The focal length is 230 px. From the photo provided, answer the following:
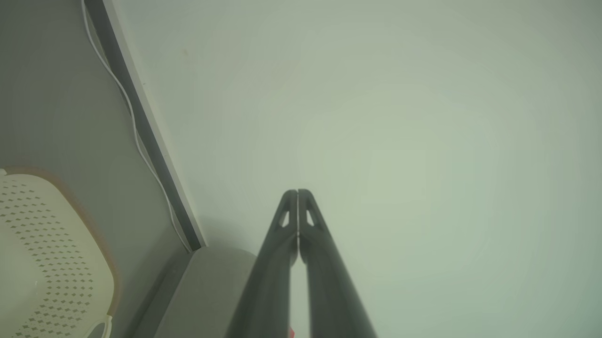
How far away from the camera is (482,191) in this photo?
0.714 metres

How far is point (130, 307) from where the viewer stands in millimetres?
603

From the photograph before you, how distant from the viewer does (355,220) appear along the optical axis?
32.00 inches

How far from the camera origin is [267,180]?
75.2cm

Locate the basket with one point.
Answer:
[47, 244]

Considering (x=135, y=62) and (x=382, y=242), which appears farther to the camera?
(x=382, y=242)

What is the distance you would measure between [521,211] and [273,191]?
840mm

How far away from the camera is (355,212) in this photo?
79.5 centimetres

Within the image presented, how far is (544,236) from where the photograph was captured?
0.792 meters

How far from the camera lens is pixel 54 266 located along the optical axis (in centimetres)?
38.2

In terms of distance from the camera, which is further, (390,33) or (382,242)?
(382,242)

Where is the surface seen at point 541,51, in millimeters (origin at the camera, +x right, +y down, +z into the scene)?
(571, -306, 510)

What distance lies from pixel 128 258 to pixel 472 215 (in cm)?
107.2

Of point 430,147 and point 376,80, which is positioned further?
point 430,147

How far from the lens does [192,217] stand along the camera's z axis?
851 millimetres

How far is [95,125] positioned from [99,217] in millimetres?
222

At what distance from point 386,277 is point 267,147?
741mm

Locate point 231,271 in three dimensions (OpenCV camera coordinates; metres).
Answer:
(-0.216, 0.281, 0.690)
